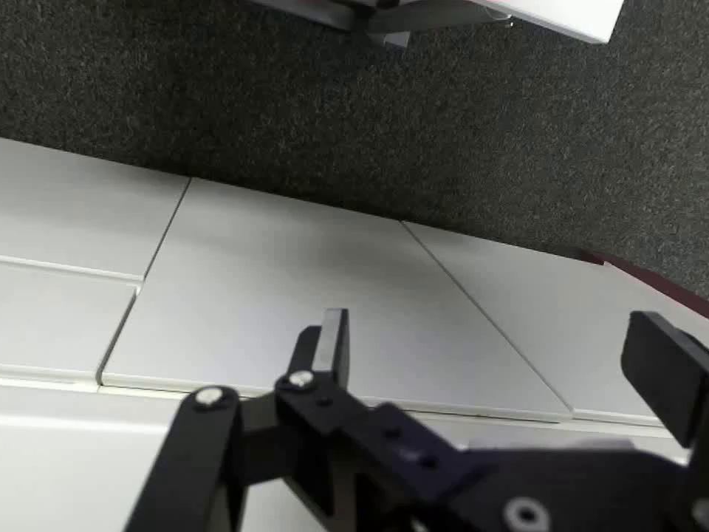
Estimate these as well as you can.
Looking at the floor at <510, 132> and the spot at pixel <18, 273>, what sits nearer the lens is the spot at pixel <18, 273>.
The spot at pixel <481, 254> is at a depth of nine hundred forty-one millimetres.
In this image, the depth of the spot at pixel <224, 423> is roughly one hundred three millimetres.
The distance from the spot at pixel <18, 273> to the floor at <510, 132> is seven hundred seventy millimetres.
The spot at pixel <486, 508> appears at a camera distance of seventy-three millimetres.
